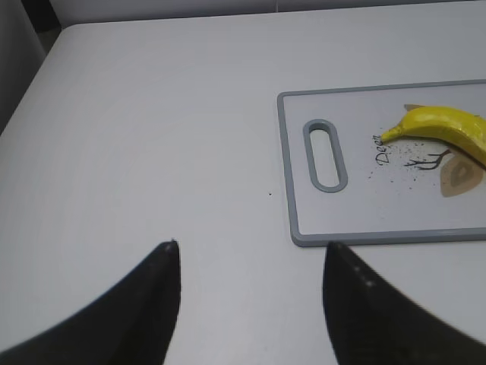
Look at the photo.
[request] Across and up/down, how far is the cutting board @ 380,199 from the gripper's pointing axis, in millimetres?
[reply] 138 right / 92 down
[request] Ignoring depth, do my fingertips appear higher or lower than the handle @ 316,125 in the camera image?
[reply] lower
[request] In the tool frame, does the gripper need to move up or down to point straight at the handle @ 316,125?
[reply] down
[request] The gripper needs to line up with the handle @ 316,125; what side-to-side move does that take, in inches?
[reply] 3.3 right
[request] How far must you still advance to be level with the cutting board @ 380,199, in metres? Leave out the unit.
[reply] 0.255
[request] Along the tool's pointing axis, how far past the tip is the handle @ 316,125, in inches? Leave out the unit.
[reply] 14.0
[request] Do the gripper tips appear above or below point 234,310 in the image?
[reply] above
